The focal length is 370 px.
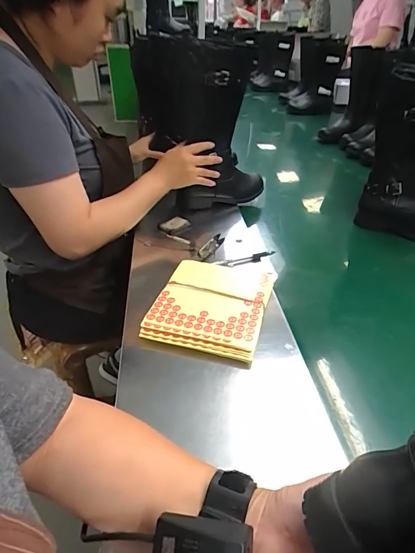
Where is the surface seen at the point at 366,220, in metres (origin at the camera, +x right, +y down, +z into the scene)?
(0.386, -0.137, 0.885)

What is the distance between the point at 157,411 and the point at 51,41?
59.9 cm

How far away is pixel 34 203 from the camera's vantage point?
62.0 centimetres

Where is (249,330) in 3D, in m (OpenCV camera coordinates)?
(0.059, 0.074, 0.509)

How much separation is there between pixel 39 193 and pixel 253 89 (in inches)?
89.60

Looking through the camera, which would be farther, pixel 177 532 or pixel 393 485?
pixel 177 532

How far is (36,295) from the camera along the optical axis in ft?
2.54

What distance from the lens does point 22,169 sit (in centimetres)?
57.9

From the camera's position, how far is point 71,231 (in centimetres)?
65.7

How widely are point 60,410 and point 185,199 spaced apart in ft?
1.99

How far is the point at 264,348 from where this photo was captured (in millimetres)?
517

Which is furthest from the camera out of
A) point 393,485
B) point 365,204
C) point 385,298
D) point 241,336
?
point 385,298

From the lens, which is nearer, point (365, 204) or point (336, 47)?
point (365, 204)

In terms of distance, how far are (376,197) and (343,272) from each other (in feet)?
0.82

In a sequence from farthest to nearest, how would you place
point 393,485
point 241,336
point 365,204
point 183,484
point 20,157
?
point 365,204, point 20,157, point 241,336, point 183,484, point 393,485

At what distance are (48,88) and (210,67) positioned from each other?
0.30 metres

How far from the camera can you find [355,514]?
22.8 centimetres

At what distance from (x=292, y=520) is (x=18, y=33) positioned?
2.501 feet

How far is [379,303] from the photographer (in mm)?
997

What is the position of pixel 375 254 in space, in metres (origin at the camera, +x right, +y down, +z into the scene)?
(0.430, -0.057, 0.932)

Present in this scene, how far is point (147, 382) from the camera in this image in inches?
18.20

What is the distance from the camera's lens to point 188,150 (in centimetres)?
77.4

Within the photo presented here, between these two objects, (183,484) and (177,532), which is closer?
(177,532)
